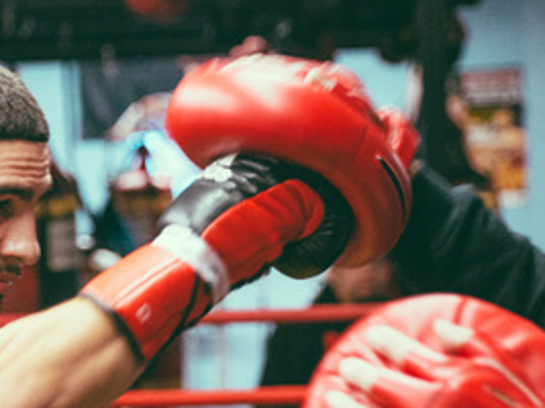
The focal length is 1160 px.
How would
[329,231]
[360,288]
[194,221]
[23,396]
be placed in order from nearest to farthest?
[23,396] < [194,221] < [329,231] < [360,288]

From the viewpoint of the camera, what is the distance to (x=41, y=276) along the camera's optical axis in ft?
15.2

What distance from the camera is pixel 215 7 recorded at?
5.15 m

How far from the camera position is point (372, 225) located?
1340 millimetres

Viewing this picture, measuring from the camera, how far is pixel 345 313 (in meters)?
2.25

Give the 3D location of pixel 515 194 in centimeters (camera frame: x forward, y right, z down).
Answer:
(970, 194, -7)

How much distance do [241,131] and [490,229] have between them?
457mm

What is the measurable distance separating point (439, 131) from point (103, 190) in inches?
243

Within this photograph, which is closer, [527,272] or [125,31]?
[527,272]

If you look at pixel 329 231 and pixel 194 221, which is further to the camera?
pixel 329 231

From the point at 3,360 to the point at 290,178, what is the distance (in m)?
0.42

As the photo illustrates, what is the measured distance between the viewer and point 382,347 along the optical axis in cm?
104

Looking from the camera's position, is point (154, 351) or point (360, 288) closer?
point (154, 351)

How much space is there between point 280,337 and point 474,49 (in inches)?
262

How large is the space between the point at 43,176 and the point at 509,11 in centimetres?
885

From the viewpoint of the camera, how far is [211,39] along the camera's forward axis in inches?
208

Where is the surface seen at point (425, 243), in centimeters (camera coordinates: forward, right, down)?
(156, 20, 5)

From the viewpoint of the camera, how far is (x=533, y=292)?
5.02ft

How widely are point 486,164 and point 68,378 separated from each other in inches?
350

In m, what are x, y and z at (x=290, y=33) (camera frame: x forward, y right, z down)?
(5.14, 0.07, -0.74)

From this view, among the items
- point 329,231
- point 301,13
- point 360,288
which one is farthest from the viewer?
point 301,13

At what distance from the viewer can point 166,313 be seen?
3.32 feet

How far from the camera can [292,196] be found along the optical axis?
3.99 feet
